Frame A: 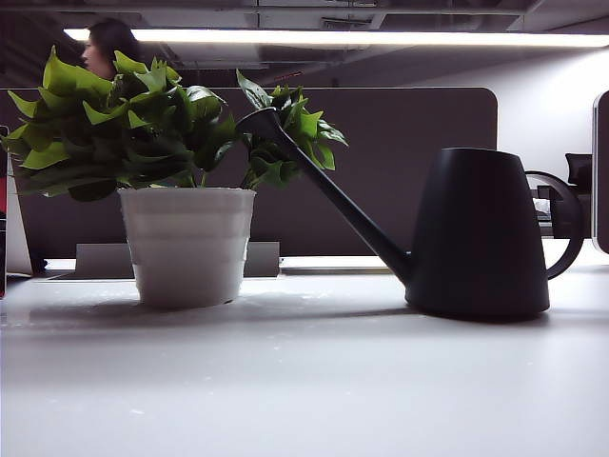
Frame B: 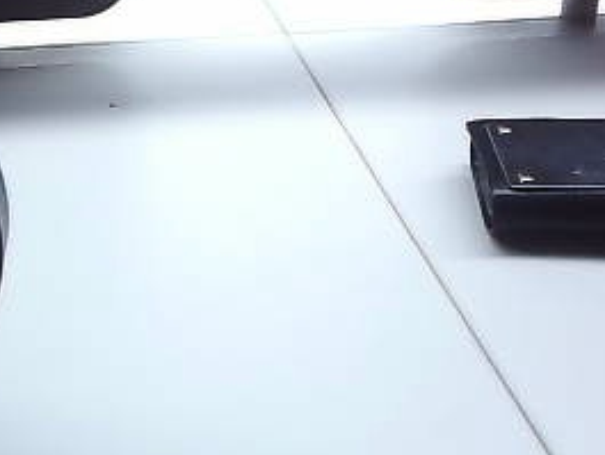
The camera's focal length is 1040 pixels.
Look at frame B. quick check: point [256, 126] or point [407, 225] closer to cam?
Point [407, 225].
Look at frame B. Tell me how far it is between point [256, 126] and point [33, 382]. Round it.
About 0.23 metres.
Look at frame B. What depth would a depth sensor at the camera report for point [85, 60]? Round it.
About 0.64 metres.
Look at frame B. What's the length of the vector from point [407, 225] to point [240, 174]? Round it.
About 0.09 metres.
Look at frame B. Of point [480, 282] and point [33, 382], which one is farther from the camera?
Point [480, 282].
